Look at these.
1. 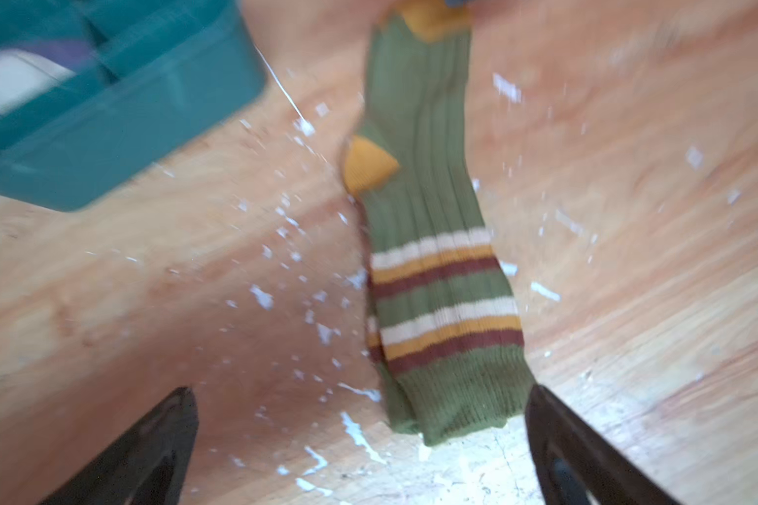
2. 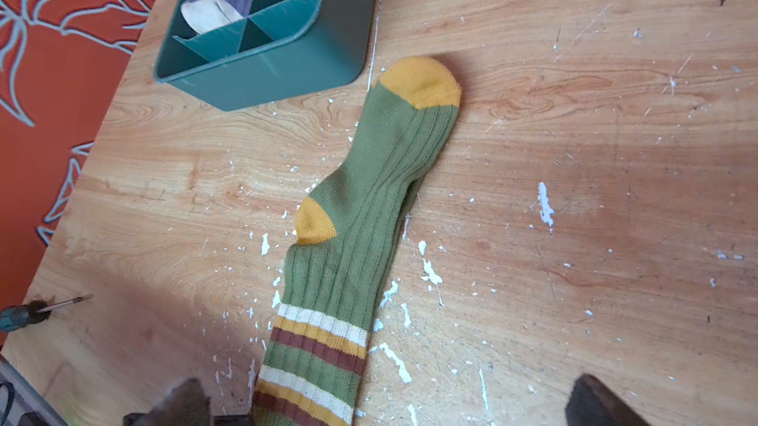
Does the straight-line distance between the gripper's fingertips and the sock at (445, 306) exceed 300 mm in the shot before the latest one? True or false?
false

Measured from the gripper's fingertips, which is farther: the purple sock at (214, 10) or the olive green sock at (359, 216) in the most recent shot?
purple sock

